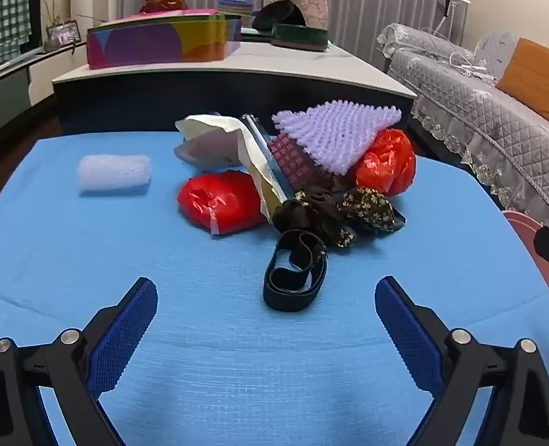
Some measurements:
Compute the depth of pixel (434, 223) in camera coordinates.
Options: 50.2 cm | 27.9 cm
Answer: 27.9 cm
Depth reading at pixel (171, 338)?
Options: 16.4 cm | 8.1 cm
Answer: 16.4 cm
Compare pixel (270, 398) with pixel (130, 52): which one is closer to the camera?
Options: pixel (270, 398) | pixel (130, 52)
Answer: pixel (270, 398)
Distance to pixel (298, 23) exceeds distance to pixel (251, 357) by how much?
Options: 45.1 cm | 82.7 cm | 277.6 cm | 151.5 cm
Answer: 45.1 cm
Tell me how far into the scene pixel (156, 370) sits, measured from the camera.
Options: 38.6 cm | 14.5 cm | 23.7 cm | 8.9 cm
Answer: 14.5 cm
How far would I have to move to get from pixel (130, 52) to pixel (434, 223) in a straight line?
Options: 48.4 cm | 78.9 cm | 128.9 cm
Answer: 48.4 cm
